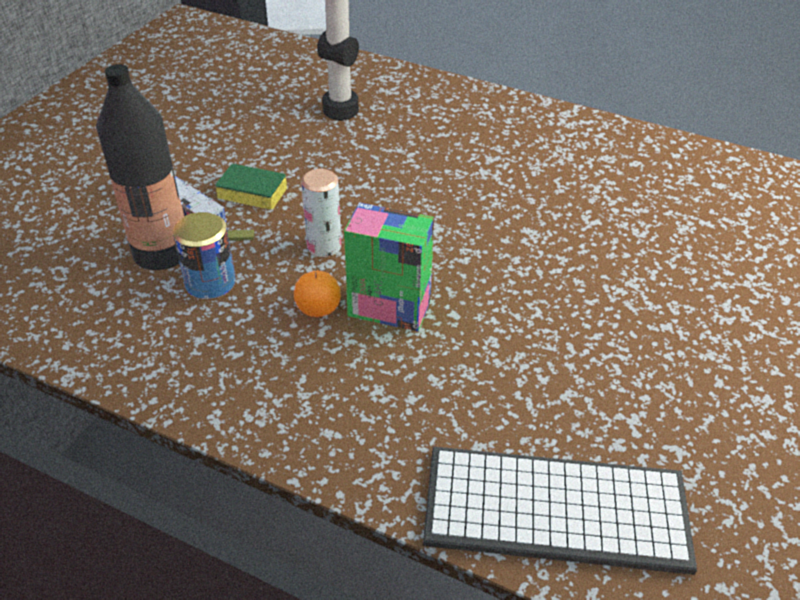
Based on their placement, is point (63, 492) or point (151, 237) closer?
point (63, 492)

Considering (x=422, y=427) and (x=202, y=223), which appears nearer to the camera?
(x=422, y=427)

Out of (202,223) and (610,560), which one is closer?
(610,560)

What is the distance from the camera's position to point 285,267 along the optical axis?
1273 millimetres

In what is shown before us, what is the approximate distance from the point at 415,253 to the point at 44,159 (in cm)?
77.6

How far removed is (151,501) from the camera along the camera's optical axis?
0.69 m

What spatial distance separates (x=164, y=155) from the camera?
1156 millimetres

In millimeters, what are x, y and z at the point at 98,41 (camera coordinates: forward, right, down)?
(1723, -623, -534)

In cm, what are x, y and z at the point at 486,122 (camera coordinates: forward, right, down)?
(156.8, 16.3, -33.4)

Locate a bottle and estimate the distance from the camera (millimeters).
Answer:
(140, 171), 1140 millimeters

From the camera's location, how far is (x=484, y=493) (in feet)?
3.20

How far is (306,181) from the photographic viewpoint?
1206 mm

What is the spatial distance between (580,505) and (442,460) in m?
0.17

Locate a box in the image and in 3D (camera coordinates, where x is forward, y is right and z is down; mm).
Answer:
(388,266), at (1109, -15, -45)

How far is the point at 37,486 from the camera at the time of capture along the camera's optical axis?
2.415ft

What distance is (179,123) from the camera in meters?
1.55

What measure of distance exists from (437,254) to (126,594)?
0.68m

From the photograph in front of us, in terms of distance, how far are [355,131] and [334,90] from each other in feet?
0.28

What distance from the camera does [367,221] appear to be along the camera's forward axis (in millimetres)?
1102
